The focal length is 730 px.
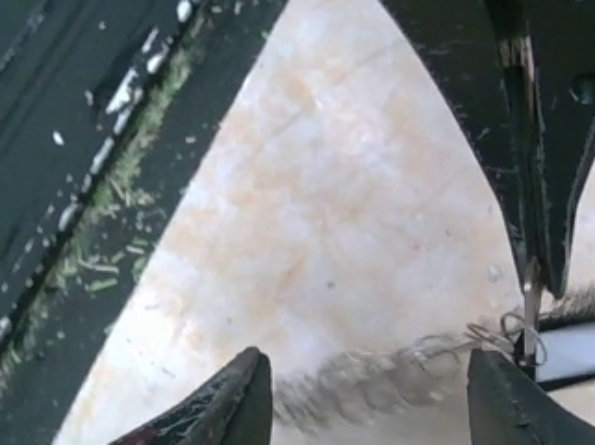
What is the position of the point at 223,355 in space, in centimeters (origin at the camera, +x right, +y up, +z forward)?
(-3.5, -6.4, 35.6)

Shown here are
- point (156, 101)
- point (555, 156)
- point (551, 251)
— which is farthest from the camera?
point (156, 101)

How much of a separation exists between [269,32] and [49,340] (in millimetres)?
201

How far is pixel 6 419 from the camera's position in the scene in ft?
1.152

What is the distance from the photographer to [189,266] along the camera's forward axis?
0.366 m

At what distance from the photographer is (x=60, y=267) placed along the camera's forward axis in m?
0.373

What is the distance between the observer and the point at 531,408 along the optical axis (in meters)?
0.102

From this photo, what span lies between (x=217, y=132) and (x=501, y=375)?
28.7 cm

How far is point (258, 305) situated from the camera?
0.365 metres

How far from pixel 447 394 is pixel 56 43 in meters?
0.264

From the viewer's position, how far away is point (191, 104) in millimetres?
407

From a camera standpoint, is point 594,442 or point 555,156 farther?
point 555,156

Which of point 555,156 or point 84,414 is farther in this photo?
point 84,414

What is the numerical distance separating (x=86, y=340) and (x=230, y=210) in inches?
3.70

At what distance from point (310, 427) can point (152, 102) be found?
189 mm

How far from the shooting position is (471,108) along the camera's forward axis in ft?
0.562

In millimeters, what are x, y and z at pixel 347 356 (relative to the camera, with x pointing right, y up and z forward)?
(26, -68, 363)

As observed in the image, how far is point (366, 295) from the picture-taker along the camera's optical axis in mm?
372

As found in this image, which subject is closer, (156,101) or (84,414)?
(84,414)

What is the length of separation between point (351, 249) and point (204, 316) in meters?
0.081

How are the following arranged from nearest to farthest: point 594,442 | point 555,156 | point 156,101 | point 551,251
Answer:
point 594,442 → point 555,156 → point 551,251 → point 156,101

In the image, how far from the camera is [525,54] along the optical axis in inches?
6.24

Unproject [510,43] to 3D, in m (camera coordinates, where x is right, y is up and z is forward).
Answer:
(0.047, 0.039, 0.157)
